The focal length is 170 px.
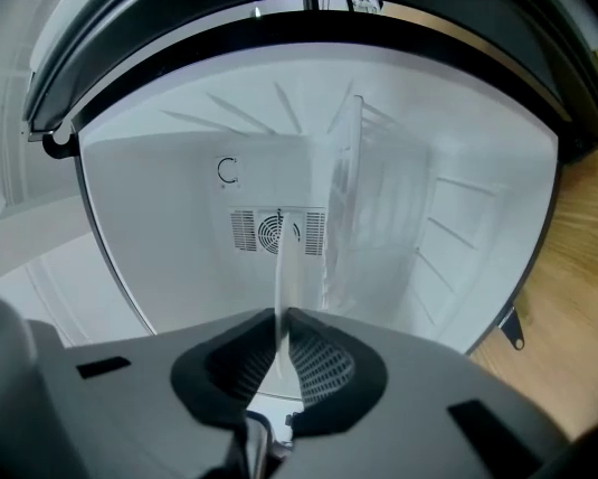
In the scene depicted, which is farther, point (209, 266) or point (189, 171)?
point (209, 266)

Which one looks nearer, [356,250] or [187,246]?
[187,246]

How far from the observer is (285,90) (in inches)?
3.04

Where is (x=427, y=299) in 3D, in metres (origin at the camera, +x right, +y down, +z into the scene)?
(0.218, 0.103, 0.247)

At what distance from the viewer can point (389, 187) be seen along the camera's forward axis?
0.856ft

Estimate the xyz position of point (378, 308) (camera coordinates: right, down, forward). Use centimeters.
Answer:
(17.8, 15.4, 35.2)

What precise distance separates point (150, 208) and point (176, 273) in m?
0.105

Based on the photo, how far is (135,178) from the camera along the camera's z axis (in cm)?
13.4

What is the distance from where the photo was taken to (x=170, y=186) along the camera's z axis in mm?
190

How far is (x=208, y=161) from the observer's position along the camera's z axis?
257 millimetres

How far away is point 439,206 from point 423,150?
0.093 m

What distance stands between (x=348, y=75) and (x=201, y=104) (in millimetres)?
92

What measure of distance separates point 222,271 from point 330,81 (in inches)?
14.90

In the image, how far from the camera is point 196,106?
83mm

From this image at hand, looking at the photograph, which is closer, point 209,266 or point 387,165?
point 387,165

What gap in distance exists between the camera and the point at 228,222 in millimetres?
311

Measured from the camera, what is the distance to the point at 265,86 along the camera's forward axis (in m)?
0.072
